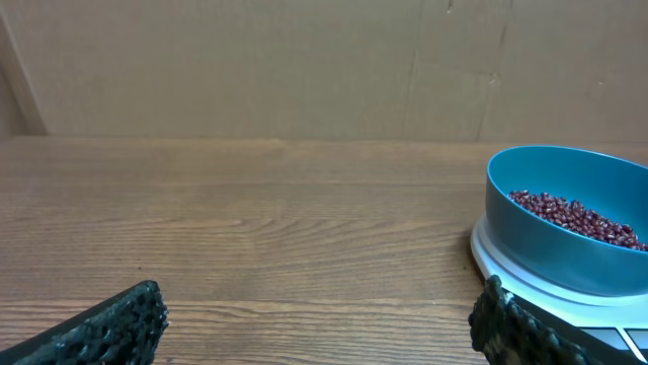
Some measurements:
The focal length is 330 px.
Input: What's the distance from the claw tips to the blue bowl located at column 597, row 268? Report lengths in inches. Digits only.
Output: 9.4
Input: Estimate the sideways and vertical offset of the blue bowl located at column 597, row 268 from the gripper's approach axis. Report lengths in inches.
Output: 7.6 right and 3.3 down
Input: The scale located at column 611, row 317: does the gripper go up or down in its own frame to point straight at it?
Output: down
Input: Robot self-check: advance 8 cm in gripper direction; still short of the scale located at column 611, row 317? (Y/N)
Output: Y
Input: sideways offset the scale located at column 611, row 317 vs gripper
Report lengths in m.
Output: 0.226 right
